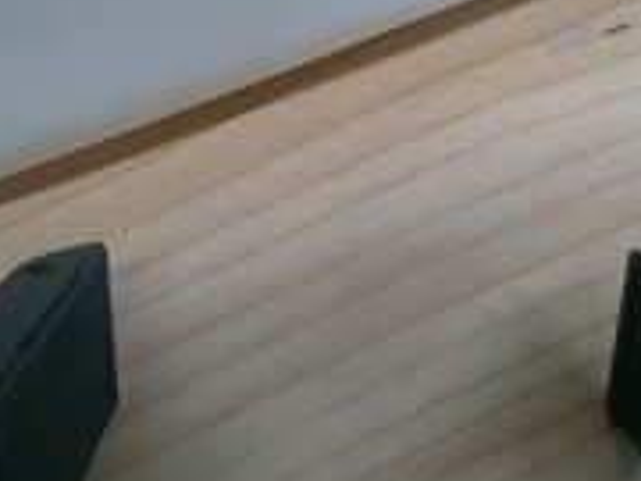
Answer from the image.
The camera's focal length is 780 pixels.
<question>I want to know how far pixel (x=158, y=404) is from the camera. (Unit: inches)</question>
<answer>4.1 inches</answer>
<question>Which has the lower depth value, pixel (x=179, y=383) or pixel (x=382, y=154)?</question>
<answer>pixel (x=179, y=383)</answer>
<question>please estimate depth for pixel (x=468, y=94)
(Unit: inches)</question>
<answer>5.3 inches</answer>
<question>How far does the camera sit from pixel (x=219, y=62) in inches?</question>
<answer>4.5 inches</answer>
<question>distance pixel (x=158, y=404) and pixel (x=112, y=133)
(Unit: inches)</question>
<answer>1.6 inches</answer>
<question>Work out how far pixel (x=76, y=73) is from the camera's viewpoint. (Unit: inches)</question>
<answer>4.0 inches</answer>
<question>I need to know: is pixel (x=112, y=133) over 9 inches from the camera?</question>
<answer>no</answer>
